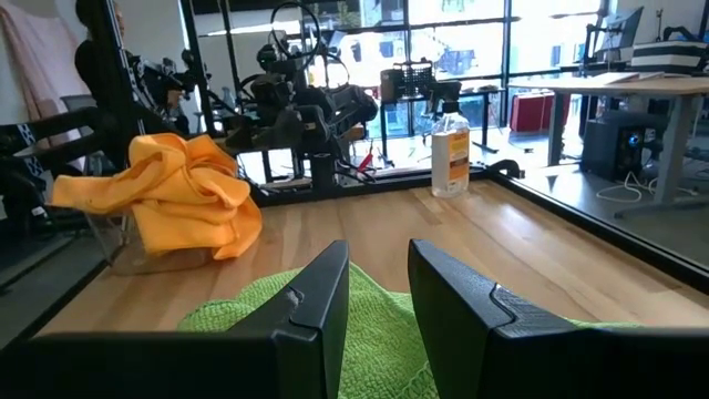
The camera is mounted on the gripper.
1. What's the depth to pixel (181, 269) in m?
Pixel (181, 269) sits about 0.53 meters away.
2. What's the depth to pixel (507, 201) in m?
Pixel (507, 201) sits about 0.68 meters away.
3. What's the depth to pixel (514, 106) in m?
Pixel (514, 106) sits about 4.91 meters away.
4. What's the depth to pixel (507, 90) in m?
Pixel (507, 90) sits about 4.80 meters away.
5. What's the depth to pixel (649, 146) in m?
Pixel (649, 146) sits about 3.11 meters away.
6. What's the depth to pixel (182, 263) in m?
Pixel (182, 263) sits about 0.53 meters away.
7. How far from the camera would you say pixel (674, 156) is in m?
2.45 meters.
